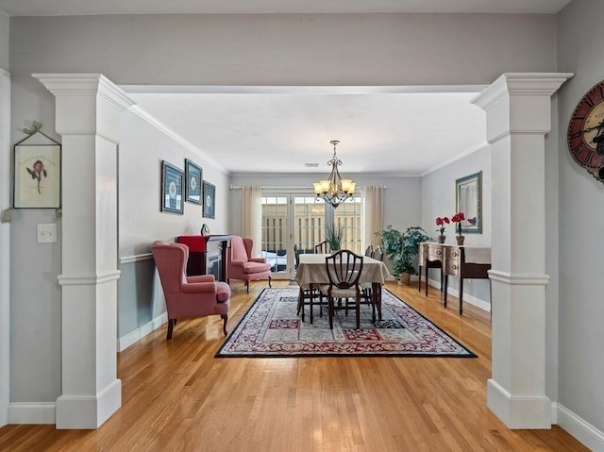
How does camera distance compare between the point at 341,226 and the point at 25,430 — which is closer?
the point at 25,430

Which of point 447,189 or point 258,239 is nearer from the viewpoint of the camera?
point 447,189

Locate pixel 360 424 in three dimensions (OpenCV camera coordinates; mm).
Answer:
(345, 1179, 2094)

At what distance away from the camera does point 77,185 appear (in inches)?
83.2

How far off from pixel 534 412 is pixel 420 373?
2.90 ft

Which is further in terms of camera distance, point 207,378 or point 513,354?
point 207,378

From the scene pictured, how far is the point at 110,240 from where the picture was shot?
88.8 inches

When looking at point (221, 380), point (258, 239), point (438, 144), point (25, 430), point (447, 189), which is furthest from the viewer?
point (258, 239)

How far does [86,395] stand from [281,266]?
6167mm

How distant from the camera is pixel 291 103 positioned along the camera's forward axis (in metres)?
3.53

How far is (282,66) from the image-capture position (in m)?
2.19

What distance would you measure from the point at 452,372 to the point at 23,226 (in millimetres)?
3258

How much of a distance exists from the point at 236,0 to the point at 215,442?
251 cm

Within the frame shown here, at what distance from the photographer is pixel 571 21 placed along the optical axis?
81.0 inches

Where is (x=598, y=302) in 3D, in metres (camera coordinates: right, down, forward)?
(1.57, 0.40, 1.86)

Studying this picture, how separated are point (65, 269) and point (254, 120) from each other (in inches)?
104

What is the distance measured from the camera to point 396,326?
4.18 m

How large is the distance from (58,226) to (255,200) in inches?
228

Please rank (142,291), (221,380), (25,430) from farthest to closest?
(142,291) > (221,380) > (25,430)

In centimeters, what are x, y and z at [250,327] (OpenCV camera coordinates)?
(-60, 119, 412)

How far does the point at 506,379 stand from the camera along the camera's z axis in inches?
83.9

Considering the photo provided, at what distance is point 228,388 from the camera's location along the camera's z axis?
258 cm

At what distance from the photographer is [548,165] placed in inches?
84.0
